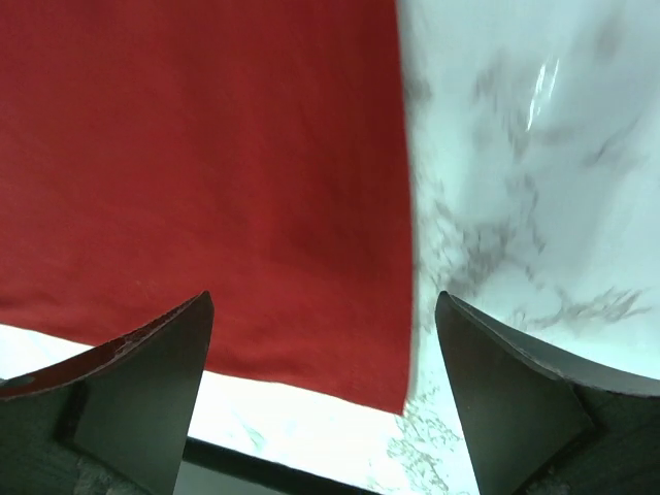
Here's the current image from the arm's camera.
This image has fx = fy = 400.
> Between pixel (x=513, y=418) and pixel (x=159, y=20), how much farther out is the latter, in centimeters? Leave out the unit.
4.4
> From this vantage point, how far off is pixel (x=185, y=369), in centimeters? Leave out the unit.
12.1
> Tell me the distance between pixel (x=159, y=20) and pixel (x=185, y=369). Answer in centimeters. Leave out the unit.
11.4
